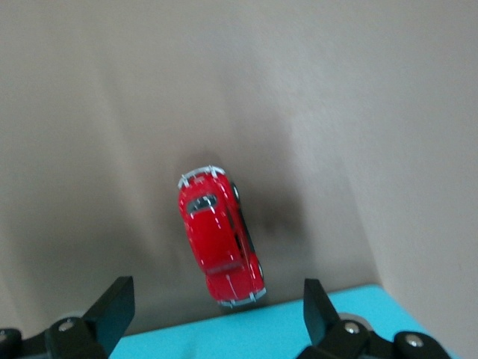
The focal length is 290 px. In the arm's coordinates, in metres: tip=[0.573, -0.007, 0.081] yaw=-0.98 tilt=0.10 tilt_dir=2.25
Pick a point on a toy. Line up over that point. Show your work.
Toy: pixel (210, 203)
Where the gripper would land: (232, 252)
Error right in the image ≈ -0.017 m
Error up in the image ≈ 0.036 m
Image right, in the arm's axes = (cos(yaw), sin(yaw)) = (cos(-0.98), sin(-0.98)) = (0.557, -0.830)
Image up, in the arm's axes = (-sin(yaw), cos(yaw)) = (0.830, 0.557)
Move = error right × image right + error up × image up = -0.017 × (0.557, -0.830) + 0.036 × (0.830, 0.557) = (0.020, 0.034) m
Target = tip + move = (0.573, -0.007) + (0.020, 0.034) = (0.593, 0.027) m
Distance to move = √(0.020² + 0.034²) = 0.039 m
Lined up before the move (within 0.02 m)? 0.039 ≥ 0.02, so no
